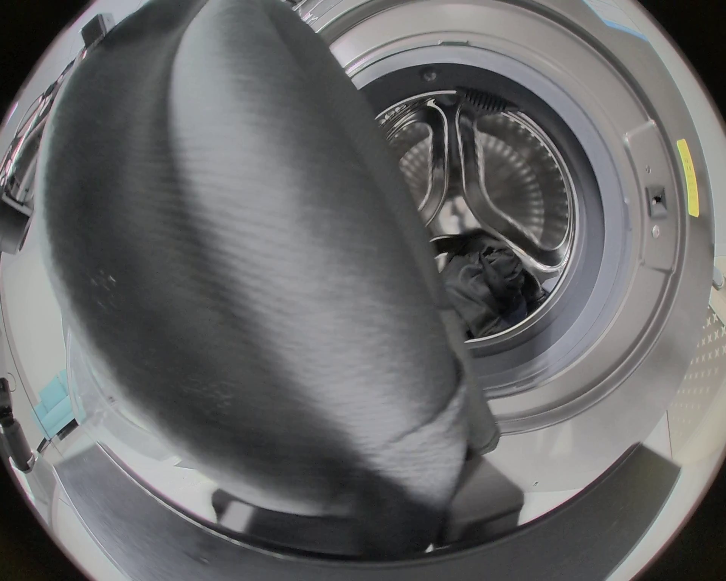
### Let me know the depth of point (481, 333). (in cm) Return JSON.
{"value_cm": 24.6}

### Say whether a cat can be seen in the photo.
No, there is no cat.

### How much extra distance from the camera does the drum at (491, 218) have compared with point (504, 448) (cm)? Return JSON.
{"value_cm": 15.0}

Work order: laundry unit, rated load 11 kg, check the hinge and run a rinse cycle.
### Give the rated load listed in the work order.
The rated load listed is 11 kg.

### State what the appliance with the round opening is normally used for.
It is normally used for washing clothes.

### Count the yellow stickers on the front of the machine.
There is one yellow sticker.

